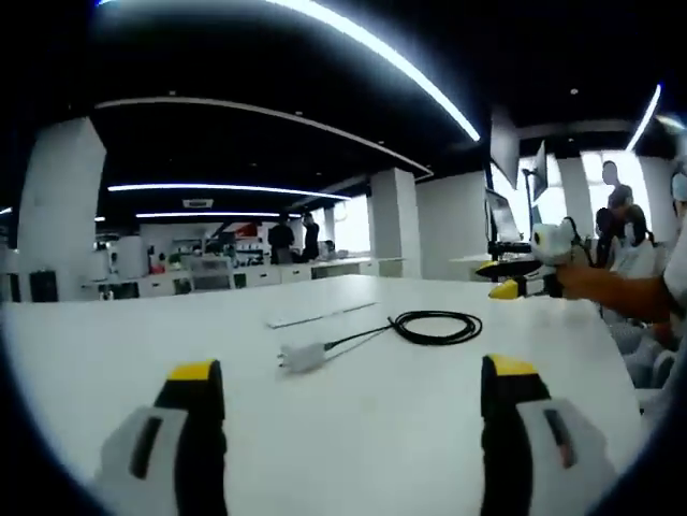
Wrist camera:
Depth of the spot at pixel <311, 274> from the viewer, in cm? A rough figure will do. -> 284 cm
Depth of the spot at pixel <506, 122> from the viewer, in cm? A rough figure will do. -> 72 cm
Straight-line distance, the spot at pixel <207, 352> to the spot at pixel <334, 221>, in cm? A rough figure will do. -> 641 cm
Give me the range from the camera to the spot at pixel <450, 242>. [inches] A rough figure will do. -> 199 in
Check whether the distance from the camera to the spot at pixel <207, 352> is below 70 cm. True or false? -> True
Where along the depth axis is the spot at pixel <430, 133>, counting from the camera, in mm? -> 3381 mm
